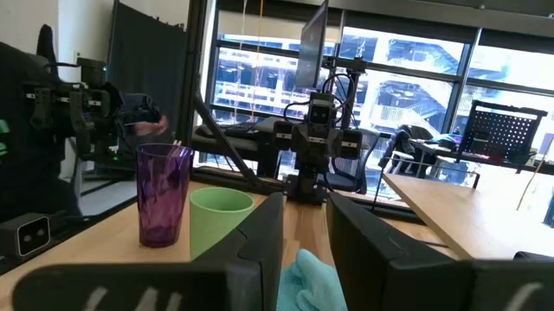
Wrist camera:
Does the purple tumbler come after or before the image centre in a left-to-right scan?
before

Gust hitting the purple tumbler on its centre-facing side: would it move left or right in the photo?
left

